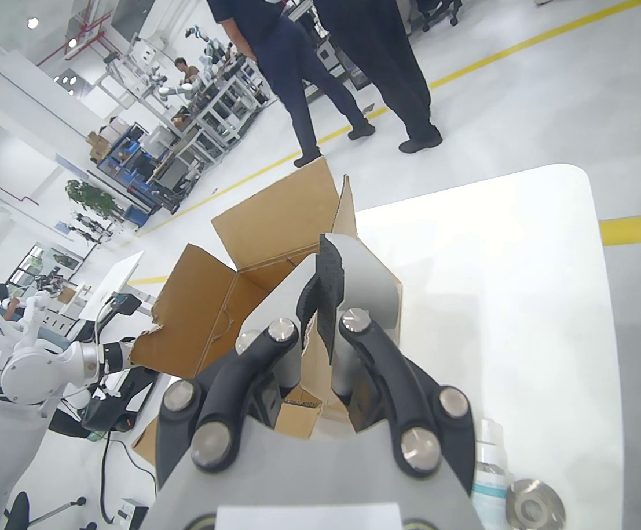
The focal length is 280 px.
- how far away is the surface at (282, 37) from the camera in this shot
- ~162 cm
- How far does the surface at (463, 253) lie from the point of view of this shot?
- ~46 cm
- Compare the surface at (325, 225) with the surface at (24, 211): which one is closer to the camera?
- the surface at (325, 225)
